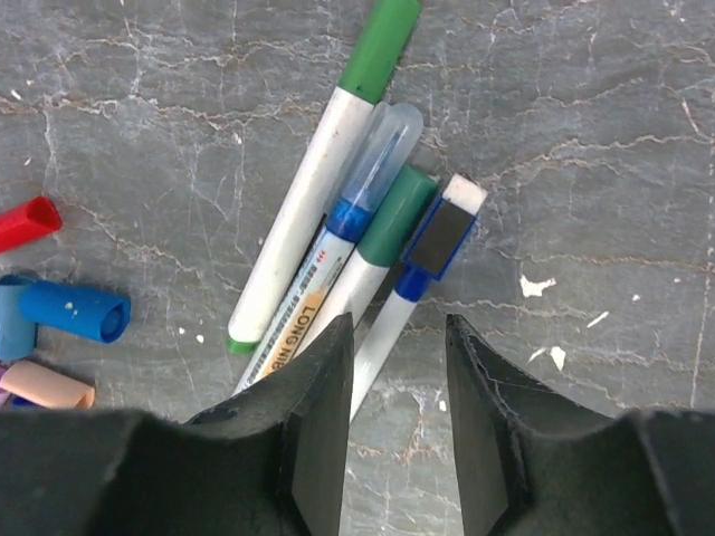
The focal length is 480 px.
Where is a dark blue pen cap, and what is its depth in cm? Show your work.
Position in the image: (77, 309)
Edges: (68, 331), (81, 286)
Span in pixels = √((81 − 68)² + (331 − 286)²) = 47 px
Actual span ≈ 1.6 cm
Distance from the camera = focal length × actual span / span in pixels = 480 × 1.6 / 47 = 16.3 cm
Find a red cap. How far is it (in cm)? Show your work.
Position in the image: (27, 222)
Edges: (3, 212), (18, 246)
Span in pixels = √((18 − 3)² + (246 − 212)²) = 37 px
Actual span ≈ 1.2 cm
Distance from the camera = focal length × actual span / span in pixels = 480 × 1.2 / 37 = 15.6 cm
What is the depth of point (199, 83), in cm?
15.2
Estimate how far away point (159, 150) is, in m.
0.159
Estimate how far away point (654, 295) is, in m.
0.148
